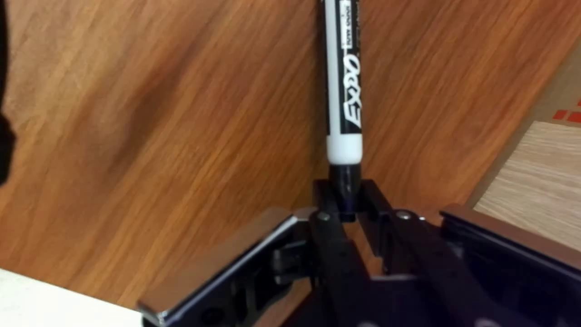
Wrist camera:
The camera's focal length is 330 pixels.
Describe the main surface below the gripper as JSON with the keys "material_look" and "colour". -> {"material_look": "wood grain", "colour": "reddish brown"}
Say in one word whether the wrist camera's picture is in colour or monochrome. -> Colour
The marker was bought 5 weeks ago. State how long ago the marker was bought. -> 5 weeks ago
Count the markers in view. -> One marker
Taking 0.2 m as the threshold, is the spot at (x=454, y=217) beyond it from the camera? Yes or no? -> no
